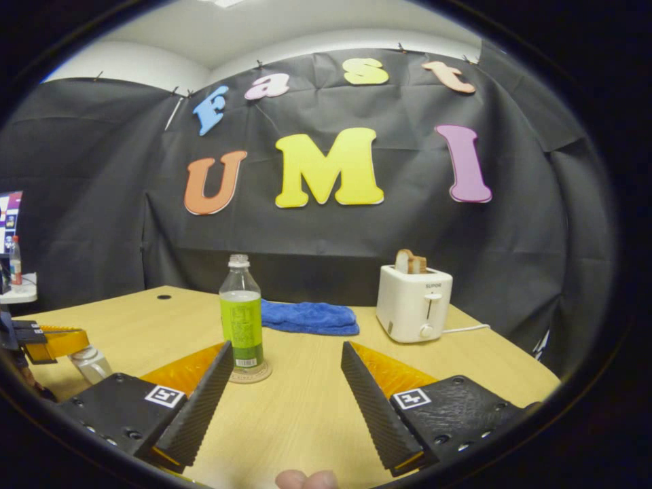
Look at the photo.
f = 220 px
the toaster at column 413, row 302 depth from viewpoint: 38 cm
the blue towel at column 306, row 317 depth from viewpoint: 52 cm
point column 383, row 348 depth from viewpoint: 39 cm
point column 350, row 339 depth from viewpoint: 44 cm
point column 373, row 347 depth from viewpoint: 40 cm
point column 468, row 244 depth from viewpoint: 53 cm
